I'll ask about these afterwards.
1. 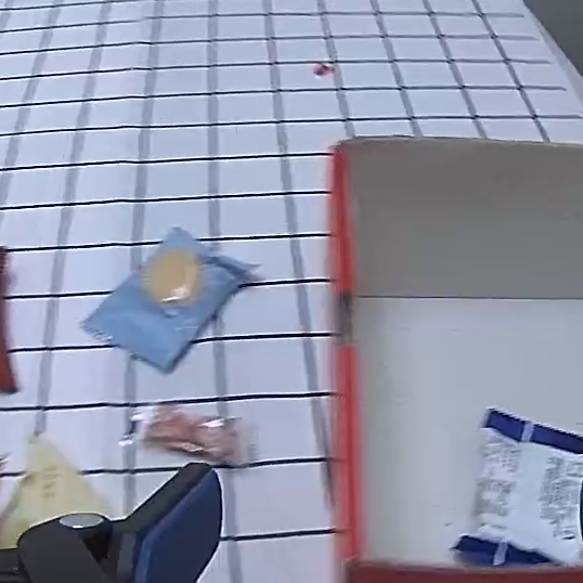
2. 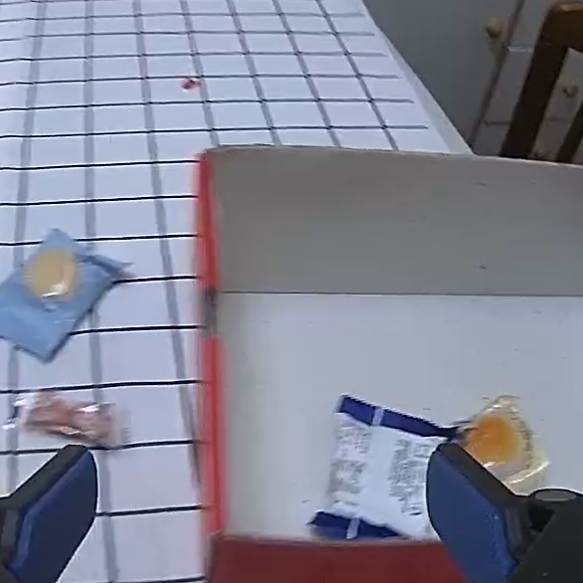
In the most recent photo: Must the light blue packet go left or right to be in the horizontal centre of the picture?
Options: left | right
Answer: right
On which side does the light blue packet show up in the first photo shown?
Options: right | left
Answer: left
